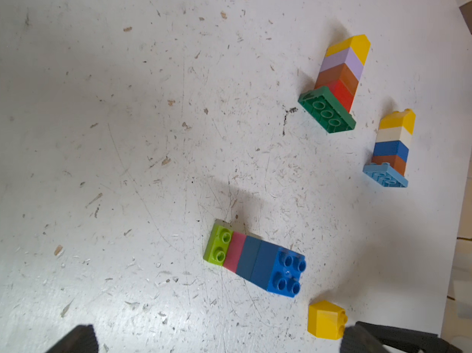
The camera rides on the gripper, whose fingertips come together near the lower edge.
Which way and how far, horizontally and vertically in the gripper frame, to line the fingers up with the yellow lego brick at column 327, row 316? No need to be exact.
13 centimeters to the right and 16 centimeters down
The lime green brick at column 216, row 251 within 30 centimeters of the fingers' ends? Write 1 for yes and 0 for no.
1
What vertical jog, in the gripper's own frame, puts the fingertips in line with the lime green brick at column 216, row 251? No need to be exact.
5 centimeters down
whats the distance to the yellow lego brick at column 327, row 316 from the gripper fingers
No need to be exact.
25 centimeters
